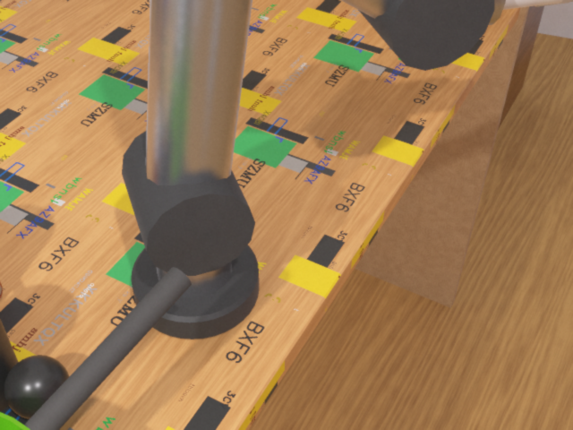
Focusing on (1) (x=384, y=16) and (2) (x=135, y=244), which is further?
(2) (x=135, y=244)

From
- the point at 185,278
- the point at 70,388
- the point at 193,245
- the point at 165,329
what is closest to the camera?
the point at 70,388

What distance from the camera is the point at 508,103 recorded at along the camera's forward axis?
2.239m

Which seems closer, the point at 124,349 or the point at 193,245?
the point at 124,349

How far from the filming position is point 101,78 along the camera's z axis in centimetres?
107.4

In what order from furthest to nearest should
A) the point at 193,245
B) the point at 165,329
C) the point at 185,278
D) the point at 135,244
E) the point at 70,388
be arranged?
1. the point at 135,244
2. the point at 165,329
3. the point at 193,245
4. the point at 185,278
5. the point at 70,388

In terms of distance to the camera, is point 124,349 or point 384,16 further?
point 384,16

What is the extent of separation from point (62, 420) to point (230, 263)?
0.807 feet

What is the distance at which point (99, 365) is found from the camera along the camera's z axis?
585 millimetres

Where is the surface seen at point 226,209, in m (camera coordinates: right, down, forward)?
(-0.052, -0.005, 0.656)

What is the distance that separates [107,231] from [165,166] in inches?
9.90

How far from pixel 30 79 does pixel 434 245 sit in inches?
37.38

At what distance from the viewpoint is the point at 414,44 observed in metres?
0.653

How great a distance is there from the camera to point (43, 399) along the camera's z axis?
65.8 cm

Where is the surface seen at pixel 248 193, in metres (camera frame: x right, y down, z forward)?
(-0.046, -0.026, 0.907)

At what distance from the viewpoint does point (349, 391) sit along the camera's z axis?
5.302 feet

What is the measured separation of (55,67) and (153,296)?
1.956ft

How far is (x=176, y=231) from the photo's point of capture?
25.71 inches

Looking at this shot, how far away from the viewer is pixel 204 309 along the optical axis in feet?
2.421

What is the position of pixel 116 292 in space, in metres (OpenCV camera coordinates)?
(-0.178, 0.081, 0.797)

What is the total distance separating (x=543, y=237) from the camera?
193.9cm

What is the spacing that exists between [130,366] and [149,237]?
0.514 feet

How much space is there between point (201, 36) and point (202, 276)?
0.852 ft
